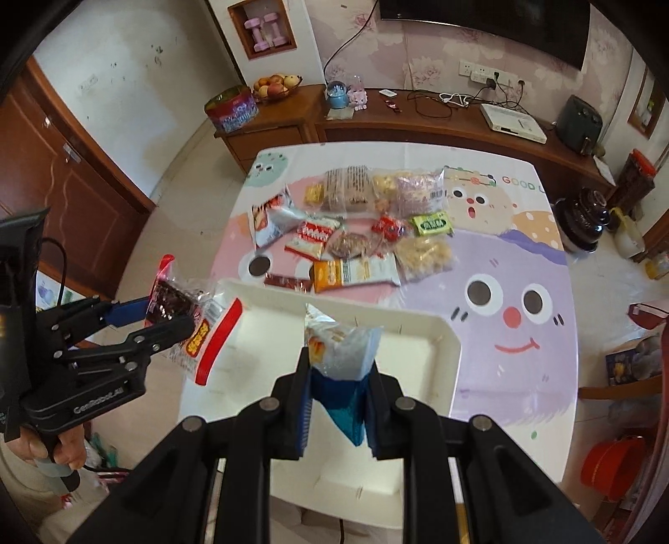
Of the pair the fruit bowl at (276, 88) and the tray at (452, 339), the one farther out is the fruit bowl.
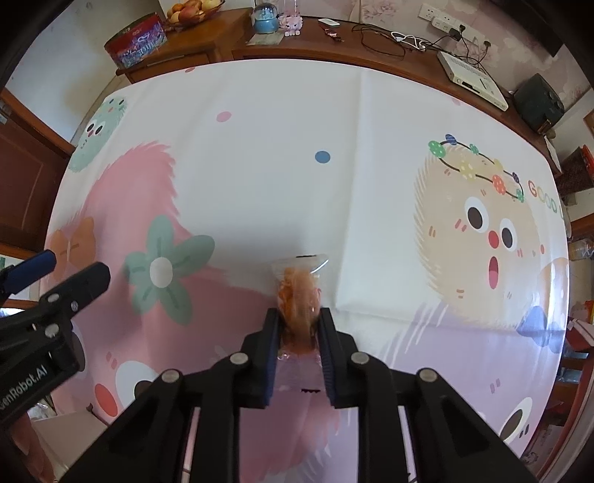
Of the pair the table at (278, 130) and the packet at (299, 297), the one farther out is the table.
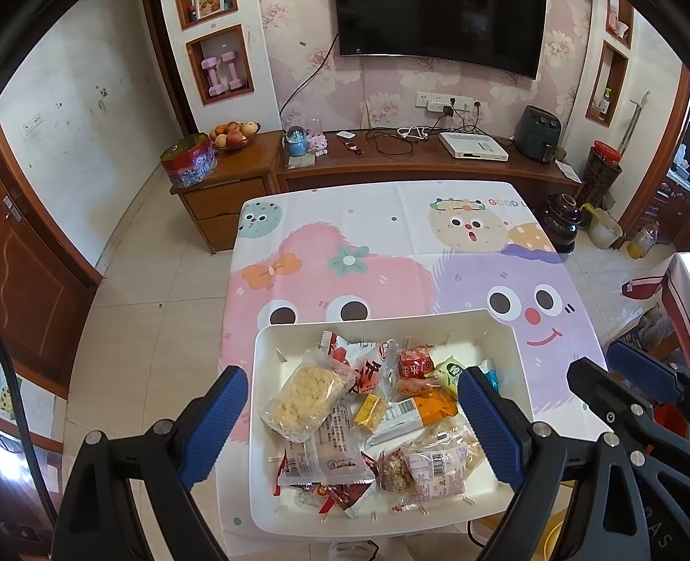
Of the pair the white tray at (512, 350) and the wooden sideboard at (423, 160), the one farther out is the wooden sideboard.
